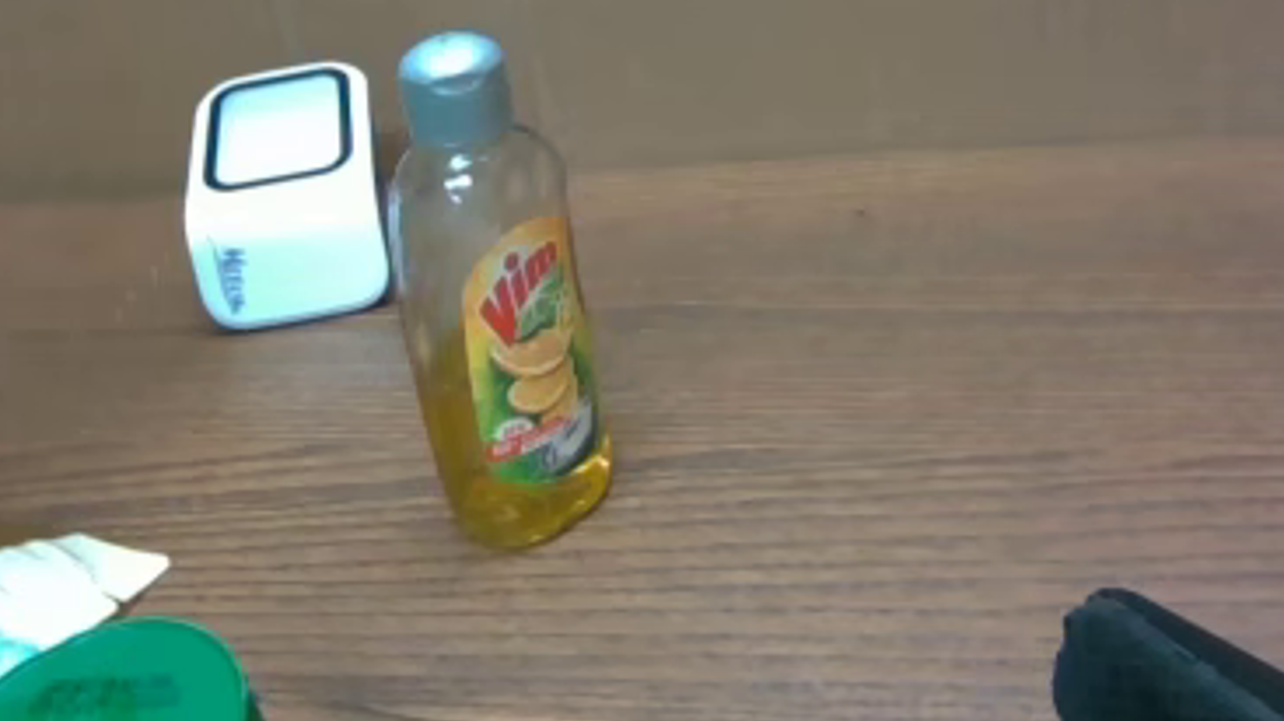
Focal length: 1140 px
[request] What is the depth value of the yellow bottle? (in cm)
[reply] 33.0
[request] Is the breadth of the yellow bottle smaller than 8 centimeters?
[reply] yes
